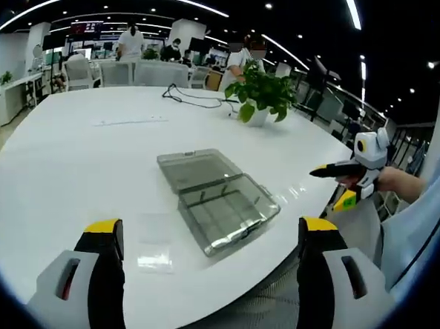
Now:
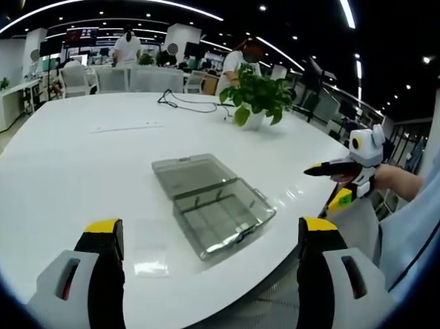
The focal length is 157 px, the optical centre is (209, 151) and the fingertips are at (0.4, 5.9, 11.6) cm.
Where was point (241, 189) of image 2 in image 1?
[246, 185]
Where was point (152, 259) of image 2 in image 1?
[156, 254]
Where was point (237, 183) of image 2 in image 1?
[243, 179]
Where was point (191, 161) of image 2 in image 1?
[196, 156]
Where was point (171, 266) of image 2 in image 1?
[176, 261]
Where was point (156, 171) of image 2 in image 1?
[162, 165]
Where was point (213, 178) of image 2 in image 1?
[217, 174]
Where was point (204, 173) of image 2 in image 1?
[209, 167]
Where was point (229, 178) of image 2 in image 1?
[234, 173]
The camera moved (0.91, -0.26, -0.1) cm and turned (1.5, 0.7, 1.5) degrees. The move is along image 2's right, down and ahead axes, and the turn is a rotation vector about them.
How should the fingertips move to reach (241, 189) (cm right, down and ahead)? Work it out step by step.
Match in image 1: (246, 185)
Lens distortion: small
Corrected for the turn = (246, 185) rotated by (-1.5, -0.7, -1.5) degrees = (245, 188)
Disparity in x = 245 - 241 = 4 px, too small to triangulate
Estimated depth ≈ 32.8 cm
Right of the camera ≈ 6.9 cm
Down from the camera ≈ 8.2 cm
From the fingertips = (right, down, depth) - fingertips = (6.9, 8.2, 32.8) - (0.4, 5.9, 11.6) = (6.5, 2.3, 21.2) cm
Would closing now pinch that exact spot? no
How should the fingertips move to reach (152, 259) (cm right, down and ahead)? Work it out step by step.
Match in image 1: (156, 254)
Lens distortion: too large to triangulate
Estimated depth ≈ 18.1 cm
Right of the camera ≈ -8.6 cm
Down from the camera ≈ 16.1 cm
From the fingertips = (right, down, depth) - fingertips = (-8.6, 16.1, 18.1) - (0.4, 5.9, 11.6) = (-9.0, 10.2, 6.5) cm
Would closing now pinch that exact spot? no
